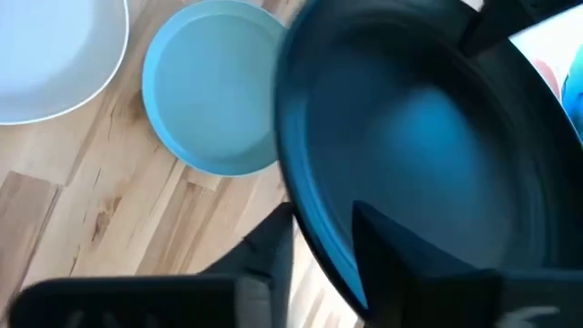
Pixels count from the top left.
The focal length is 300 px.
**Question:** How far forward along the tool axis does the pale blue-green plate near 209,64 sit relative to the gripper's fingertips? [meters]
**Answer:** It's 0.238 meters.

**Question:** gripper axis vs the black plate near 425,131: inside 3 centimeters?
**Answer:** Nope

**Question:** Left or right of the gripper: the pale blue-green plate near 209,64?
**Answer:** left

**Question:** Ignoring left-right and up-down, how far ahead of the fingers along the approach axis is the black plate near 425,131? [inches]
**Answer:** The black plate near 425,131: 2.5 inches.

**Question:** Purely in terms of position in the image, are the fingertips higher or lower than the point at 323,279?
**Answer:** In the image, the fingertips appear higher than the point at 323,279.

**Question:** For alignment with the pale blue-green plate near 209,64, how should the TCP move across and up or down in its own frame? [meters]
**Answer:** You'd move 0.104 meters to the left and 0.045 meters up.

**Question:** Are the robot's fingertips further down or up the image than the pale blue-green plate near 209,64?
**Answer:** In the image, the robot's fingertips appear further down.

